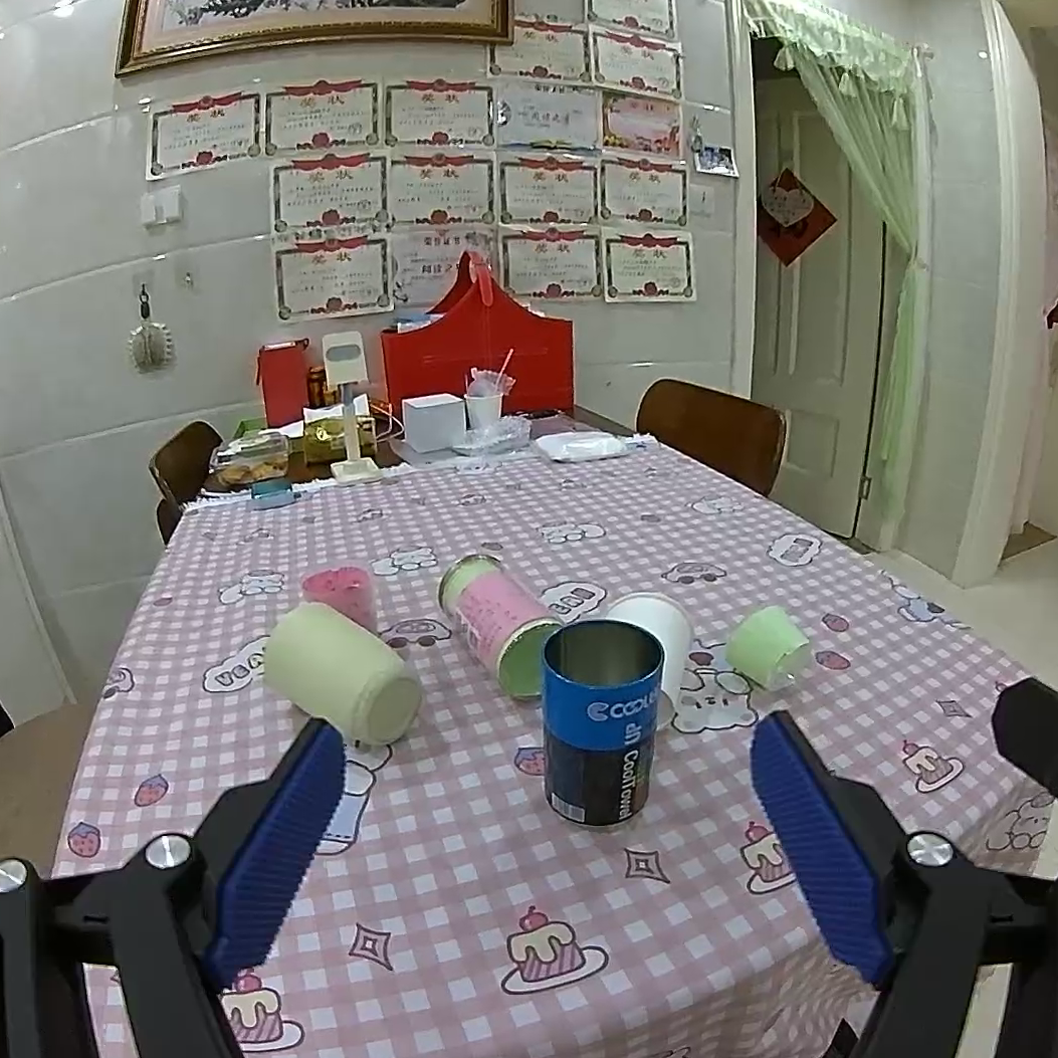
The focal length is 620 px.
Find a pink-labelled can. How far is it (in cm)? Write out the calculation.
Location: (508, 629)
Endpoints: (473, 652), (532, 594)
Apparent span = sqrt((532 - 473)^2 + (652 - 594)^2) = 83 px
True span: about 6.3 cm
Distance from the camera = focal length * true span / apparent span = 620 * 6.3 / 83 = 47.1 cm
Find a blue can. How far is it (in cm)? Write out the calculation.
Location: (603, 778)
Endpoints: (543, 720), (655, 725)
Apparent span = sqrt((655 - 543)^2 + (725 - 720)^2) = 112 px
True span: about 6.0 cm
Distance from the camera = focal length * true span / apparent span = 620 * 6.0 / 112 = 33.2 cm
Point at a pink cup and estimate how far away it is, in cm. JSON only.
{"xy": [341, 588], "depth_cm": 49.4}
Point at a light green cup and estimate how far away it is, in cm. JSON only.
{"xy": [771, 651], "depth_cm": 44.4}
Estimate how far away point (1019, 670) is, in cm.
45.4
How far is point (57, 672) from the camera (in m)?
1.323
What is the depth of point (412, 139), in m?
1.200
